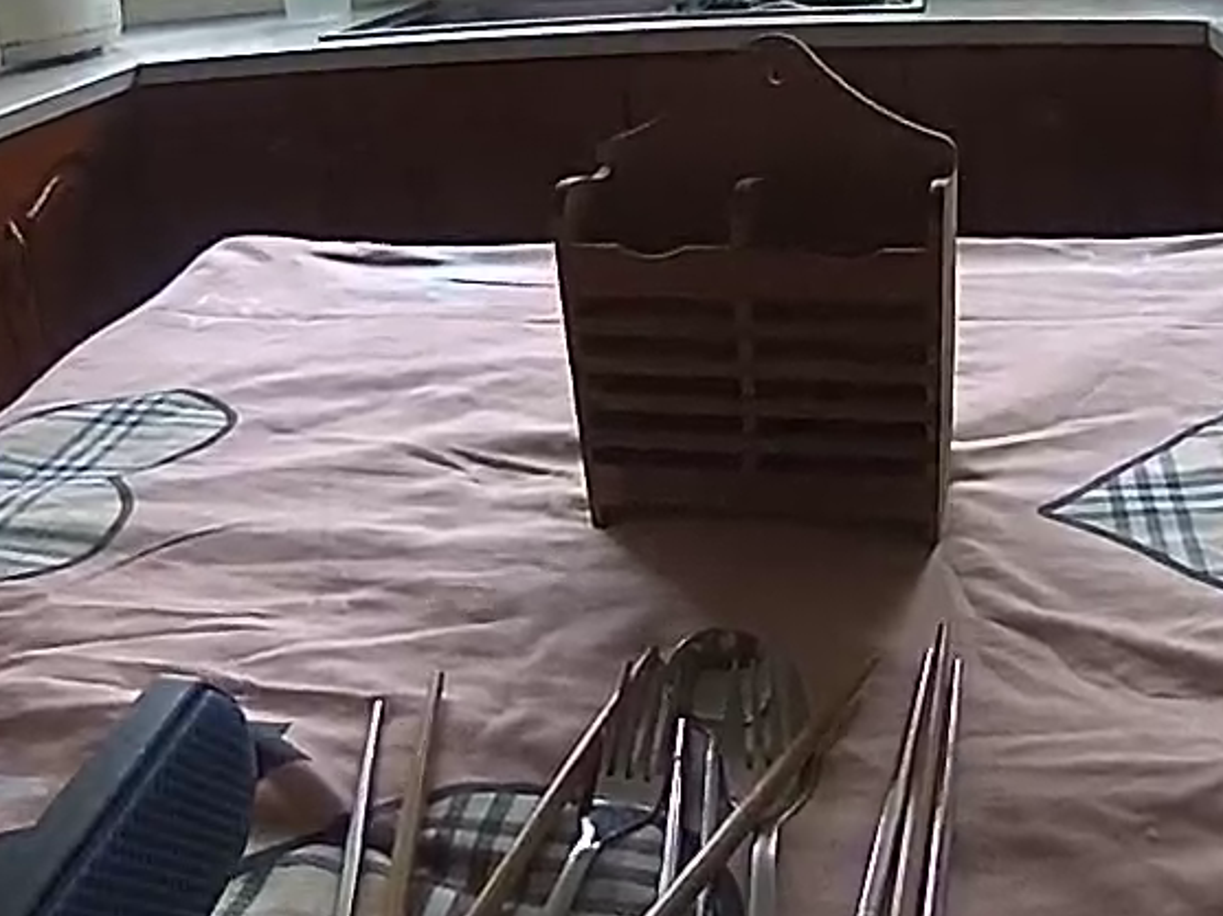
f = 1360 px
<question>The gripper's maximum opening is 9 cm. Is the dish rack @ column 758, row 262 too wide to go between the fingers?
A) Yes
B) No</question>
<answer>A</answer>
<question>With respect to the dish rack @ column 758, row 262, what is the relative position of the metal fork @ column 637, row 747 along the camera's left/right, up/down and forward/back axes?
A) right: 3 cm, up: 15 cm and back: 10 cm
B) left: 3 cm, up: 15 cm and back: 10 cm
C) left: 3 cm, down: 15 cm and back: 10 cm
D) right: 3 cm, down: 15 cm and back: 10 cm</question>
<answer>C</answer>
